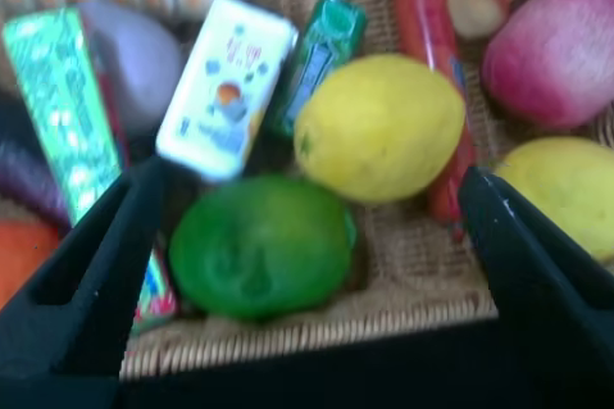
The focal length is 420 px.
[INFO] the smooth lemon at (380, 125) width across: 7 cm.
[INFO] camera depth of the smooth lemon at (380, 125): 17 cm.
